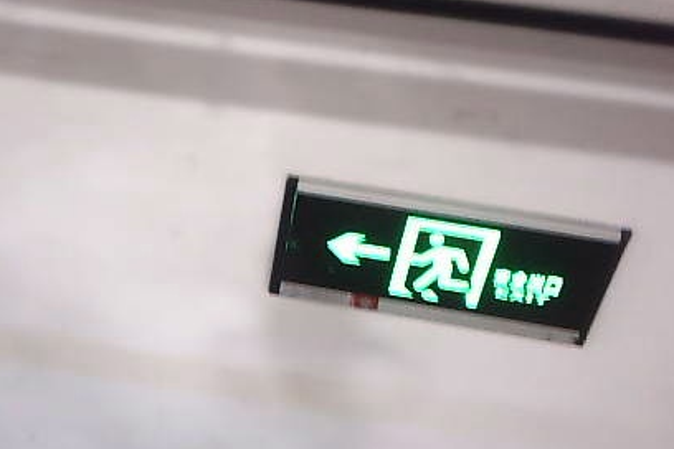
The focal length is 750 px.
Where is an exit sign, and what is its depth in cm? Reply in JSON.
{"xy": [491, 268], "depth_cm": 84.4}
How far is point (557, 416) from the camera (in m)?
0.948
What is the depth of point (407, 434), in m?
0.999
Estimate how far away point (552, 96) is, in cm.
73.5
